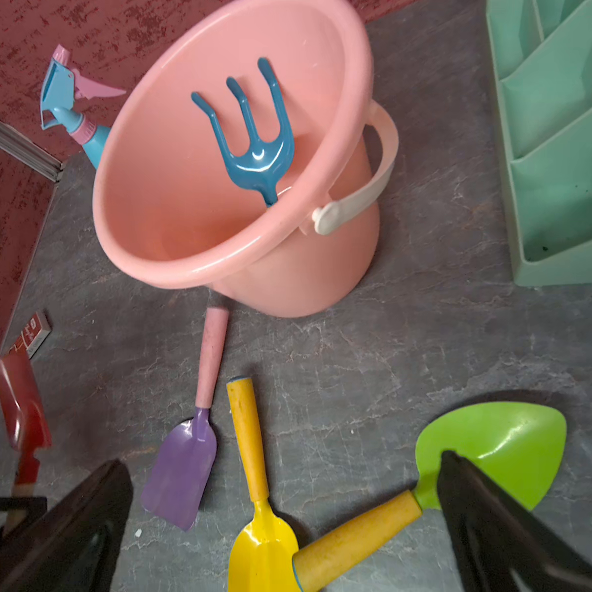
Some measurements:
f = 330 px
Input: Moving forward 0.2 metres along where it's aimed, does the hand stay short of the pink bucket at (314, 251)?
Output: No
Input: Could you tell me how far to the left or right the blue spray bottle is from the fingers? I need it in m. Leave out the unit. Positive means right.
Output: -0.238
Input: How should I move, left or right, to get my gripper in line with the purple blade?
Output: left
Input: Should the TCP slide left or right to align with the pink bucket?
Output: right
Input: From the wrist camera's point of view, how high or low is the pink bucket relative to the gripper's aim? I need it in m. Leave out the unit. Count down as positive.
Output: -0.007
Input: What distance along the pointing axis separates the jaws from the purple blade? I need it in m. Leave out the unit.
Output: 0.150
Input: Give me the range from the camera to the blue spray bottle. I need it in m. Leave out the unit.
Output: 0.365
Input: Which direction, up or down in its own view, must the hand go to point right at the blue spray bottle?
Output: up
